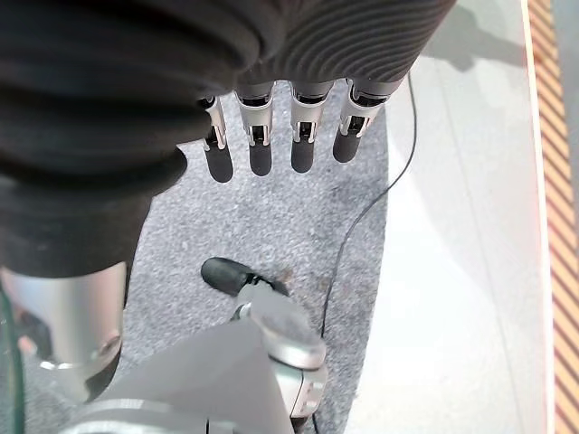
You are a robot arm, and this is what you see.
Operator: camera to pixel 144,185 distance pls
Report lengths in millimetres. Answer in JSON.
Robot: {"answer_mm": 58}
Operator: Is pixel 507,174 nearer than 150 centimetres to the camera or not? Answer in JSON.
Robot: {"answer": true}
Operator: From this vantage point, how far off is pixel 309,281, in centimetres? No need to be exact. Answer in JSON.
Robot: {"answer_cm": 65}
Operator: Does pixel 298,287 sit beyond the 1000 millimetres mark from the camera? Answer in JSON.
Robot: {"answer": false}
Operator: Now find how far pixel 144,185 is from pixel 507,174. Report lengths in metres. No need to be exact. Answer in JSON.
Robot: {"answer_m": 0.96}
